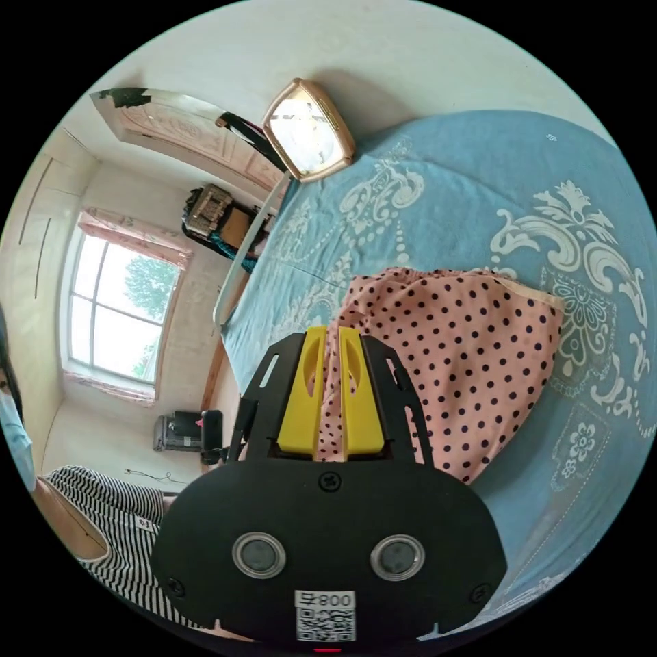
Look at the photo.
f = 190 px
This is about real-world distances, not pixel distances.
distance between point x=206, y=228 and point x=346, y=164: 225cm
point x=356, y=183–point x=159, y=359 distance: 452cm
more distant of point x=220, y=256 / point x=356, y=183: Point x=220, y=256
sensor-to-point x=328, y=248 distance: 54cm
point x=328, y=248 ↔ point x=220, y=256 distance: 337cm
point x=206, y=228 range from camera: 194cm
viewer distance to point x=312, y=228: 66cm
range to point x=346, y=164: 59cm
